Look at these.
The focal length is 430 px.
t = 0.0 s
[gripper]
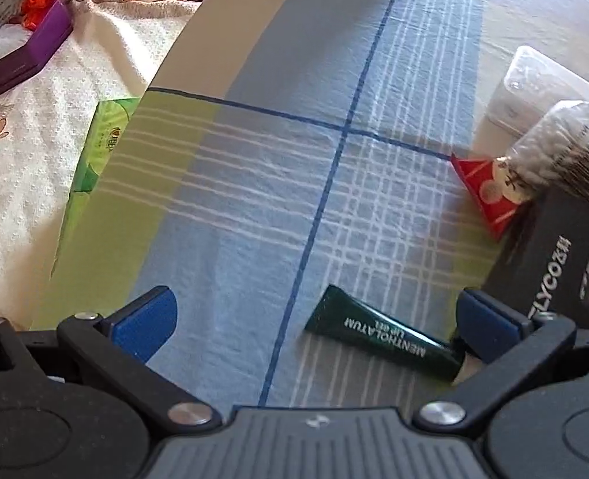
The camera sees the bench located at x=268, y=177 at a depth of 225 mm.
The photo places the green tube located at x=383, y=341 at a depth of 179 mm.
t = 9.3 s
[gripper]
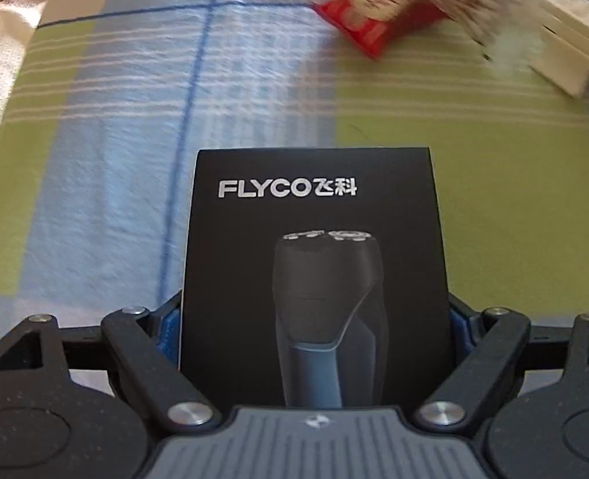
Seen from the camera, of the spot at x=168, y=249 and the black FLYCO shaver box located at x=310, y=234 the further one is the spot at x=168, y=249.
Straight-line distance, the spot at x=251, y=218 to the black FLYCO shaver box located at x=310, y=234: 19 mm.
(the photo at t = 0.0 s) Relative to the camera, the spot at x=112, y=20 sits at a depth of 682 mm.
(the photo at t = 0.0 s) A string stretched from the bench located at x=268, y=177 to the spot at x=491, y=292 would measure 126 mm.
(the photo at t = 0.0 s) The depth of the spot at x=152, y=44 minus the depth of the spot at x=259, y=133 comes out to 422 mm.
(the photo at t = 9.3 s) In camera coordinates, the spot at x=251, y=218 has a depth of 129 mm.
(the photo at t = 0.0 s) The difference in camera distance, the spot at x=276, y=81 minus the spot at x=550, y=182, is 72 mm.
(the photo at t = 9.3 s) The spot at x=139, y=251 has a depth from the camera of 178 mm.
